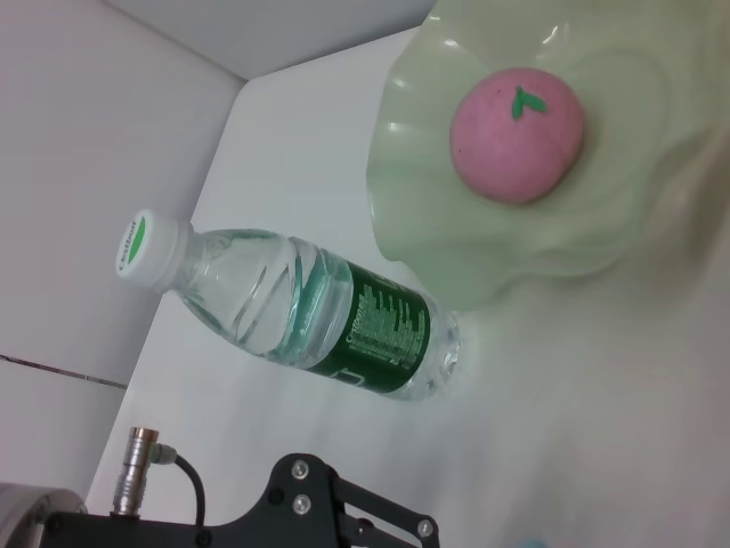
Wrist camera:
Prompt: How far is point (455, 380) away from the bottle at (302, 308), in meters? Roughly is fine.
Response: 0.10 m

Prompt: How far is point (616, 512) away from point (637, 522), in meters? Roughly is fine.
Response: 0.01 m

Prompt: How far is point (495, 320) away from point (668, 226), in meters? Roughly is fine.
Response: 0.10 m

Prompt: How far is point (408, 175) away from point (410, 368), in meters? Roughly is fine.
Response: 0.11 m

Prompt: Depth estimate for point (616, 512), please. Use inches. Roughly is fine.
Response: 11 in

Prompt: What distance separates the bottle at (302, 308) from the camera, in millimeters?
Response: 313 mm

